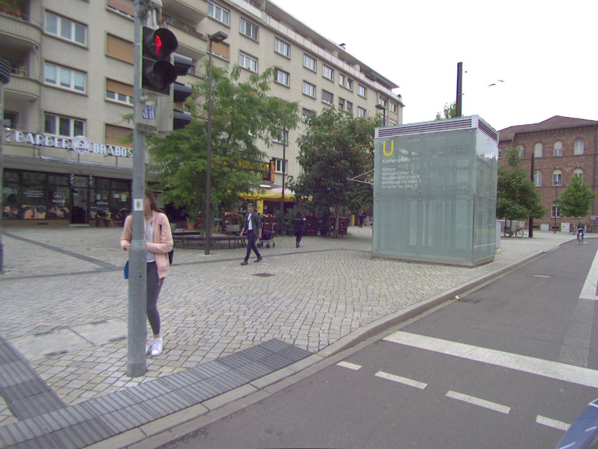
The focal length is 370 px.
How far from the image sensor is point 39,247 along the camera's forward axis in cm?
1241

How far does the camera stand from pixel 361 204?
20991 mm

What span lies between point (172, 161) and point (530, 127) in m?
68.2

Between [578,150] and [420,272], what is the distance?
6648 centimetres

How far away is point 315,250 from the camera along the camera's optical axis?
48.8 feet

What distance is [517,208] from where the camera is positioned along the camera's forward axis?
3172 cm

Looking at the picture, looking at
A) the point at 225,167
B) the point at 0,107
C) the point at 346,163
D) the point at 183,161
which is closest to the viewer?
the point at 0,107

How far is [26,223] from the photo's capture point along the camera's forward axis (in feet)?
67.4

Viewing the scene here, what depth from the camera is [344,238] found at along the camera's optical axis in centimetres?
2287

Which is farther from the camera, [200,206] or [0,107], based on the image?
[200,206]

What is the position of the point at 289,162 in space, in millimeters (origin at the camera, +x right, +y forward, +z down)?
(-984, 36849, -5952)

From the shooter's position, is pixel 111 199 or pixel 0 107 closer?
pixel 0 107

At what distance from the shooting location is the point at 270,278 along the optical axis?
8651mm

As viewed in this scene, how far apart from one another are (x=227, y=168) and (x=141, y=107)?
10.3 m

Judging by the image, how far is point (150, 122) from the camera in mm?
3460

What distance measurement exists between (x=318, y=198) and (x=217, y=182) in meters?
9.45

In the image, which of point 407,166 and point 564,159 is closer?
point 407,166

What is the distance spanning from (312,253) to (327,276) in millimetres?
4843

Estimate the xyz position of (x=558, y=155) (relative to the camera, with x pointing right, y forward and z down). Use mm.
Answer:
(42921, 60760, -10971)

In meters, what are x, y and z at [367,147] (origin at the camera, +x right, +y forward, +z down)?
(3.79, 20.50, -4.12)

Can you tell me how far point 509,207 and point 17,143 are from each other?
117ft

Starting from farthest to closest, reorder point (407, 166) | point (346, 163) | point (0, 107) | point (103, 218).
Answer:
1. point (103, 218)
2. point (346, 163)
3. point (407, 166)
4. point (0, 107)

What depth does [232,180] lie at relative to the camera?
43.3 feet
